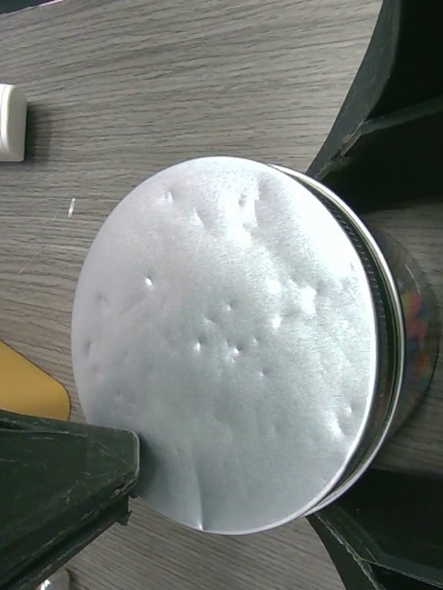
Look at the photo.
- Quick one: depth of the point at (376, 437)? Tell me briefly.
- The point at (376, 437) is at a depth of 3.4 inches.
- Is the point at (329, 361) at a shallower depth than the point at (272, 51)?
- Yes
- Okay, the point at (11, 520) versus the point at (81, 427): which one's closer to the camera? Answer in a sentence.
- Out of the point at (11, 520) and the point at (81, 427), closest to the camera is the point at (11, 520).
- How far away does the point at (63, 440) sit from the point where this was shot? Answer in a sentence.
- Along the camera's viewing axis, the point at (63, 440) is 4.0 inches out.
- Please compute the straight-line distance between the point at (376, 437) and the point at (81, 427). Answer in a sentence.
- Between the point at (376, 437) and the point at (81, 427), the distance is 2.5 inches.
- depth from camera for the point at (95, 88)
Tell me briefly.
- The point at (95, 88) sits 8.4 inches from the camera.
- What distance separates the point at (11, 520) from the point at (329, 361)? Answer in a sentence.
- The point at (329, 361) lies at a distance from the point at (11, 520) of about 2.5 inches.
